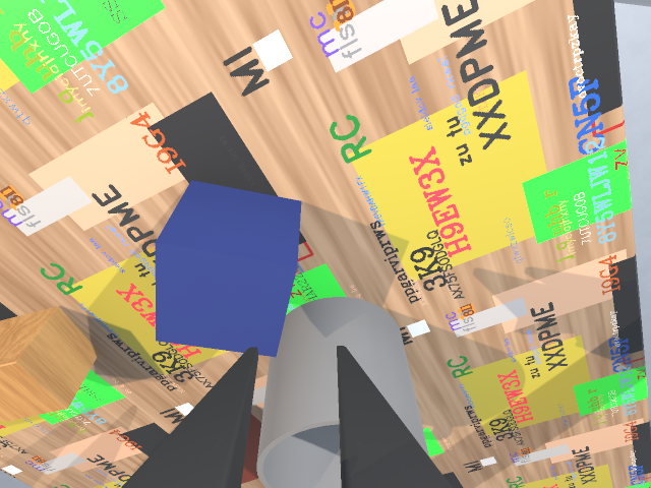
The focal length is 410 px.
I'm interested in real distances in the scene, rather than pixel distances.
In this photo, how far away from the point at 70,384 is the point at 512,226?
27.0 cm

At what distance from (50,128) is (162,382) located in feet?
0.603

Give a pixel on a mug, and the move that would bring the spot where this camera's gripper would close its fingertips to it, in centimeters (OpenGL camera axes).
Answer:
(314, 388), offset (0.4, -3.7, -7.1)

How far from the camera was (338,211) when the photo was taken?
21.6 centimetres

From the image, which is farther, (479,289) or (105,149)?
(479,289)

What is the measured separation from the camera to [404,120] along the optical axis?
0.622 feet

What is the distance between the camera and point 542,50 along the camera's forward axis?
17.4 cm

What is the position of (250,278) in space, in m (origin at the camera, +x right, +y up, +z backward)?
(-0.031, -0.014, -0.169)

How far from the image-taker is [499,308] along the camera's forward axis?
0.257 metres

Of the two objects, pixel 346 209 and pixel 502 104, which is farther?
pixel 346 209

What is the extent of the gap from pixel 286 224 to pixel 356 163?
4.6cm

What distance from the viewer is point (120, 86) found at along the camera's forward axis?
0.588 ft

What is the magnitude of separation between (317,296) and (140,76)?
0.482 ft

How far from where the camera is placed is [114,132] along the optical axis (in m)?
0.190

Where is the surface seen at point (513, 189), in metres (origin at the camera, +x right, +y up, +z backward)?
(0.096, 0.028, -0.211)

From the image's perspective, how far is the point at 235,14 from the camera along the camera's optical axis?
16.5cm

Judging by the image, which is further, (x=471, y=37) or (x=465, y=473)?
(x=465, y=473)

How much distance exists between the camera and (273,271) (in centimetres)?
16.7

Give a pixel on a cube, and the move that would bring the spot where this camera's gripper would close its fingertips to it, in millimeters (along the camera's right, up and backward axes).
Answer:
(41, 363), offset (-149, -33, -101)
